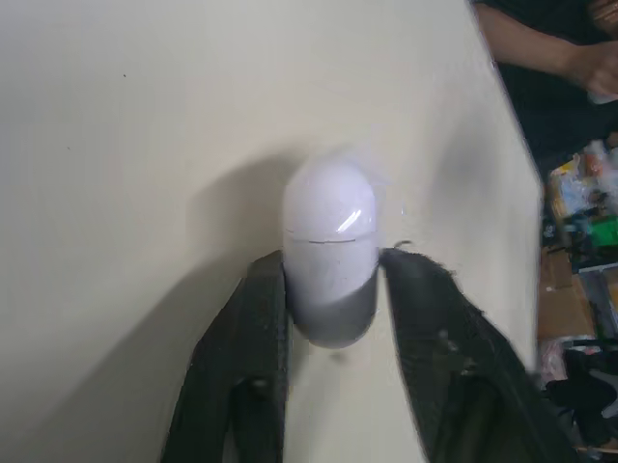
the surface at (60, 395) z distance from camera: 2.6 inches
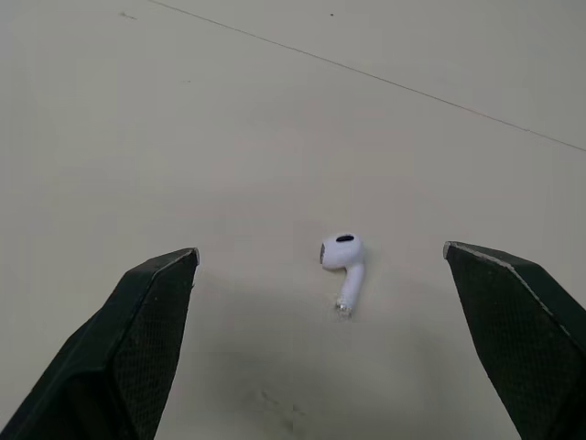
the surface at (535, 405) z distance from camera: 2.6 inches
